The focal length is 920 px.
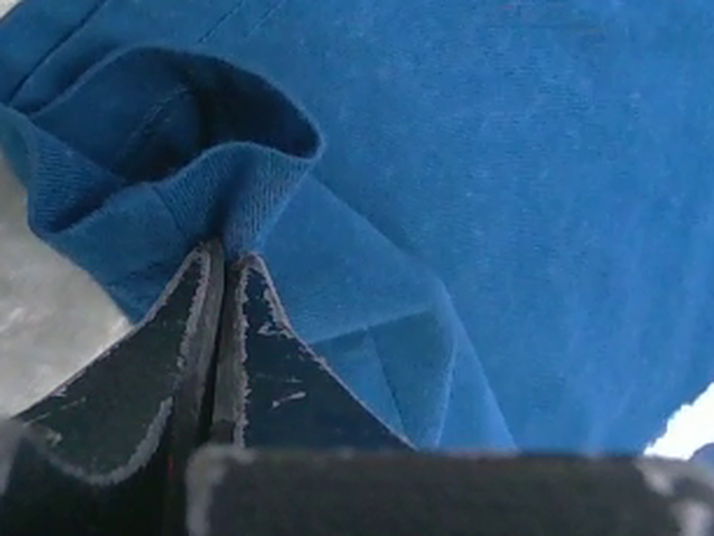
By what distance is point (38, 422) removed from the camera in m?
0.079

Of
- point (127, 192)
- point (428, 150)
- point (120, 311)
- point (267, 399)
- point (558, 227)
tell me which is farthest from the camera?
point (558, 227)

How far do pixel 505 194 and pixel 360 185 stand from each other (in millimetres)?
50

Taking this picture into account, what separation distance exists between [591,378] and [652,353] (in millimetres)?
32

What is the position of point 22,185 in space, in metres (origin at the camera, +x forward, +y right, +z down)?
(0.162, -0.061, -0.015)

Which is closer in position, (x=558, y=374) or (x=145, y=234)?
(x=145, y=234)

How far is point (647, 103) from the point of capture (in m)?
0.269

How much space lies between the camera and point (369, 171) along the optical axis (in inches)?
8.36

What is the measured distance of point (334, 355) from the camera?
0.766 feet

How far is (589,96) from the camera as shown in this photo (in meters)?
0.252

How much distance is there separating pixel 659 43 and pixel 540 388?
0.356 ft

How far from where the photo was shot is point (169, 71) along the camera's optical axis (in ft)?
0.553

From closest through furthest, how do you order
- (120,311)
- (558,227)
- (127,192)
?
1. (127,192)
2. (120,311)
3. (558,227)

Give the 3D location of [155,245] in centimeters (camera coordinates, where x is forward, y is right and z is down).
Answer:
(16.0, -3.6, -0.4)

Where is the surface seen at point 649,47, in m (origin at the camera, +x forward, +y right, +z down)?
(0.260, 0.082, -0.062)

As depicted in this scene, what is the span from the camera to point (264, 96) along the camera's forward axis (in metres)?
0.179

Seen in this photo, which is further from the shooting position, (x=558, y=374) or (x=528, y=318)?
(x=558, y=374)

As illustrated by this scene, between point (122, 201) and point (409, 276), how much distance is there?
3.82 inches

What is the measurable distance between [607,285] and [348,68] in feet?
0.437

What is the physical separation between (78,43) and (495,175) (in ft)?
0.396

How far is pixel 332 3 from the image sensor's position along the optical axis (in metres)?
0.188

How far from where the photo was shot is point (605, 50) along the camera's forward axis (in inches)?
9.80

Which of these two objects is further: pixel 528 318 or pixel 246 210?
pixel 528 318
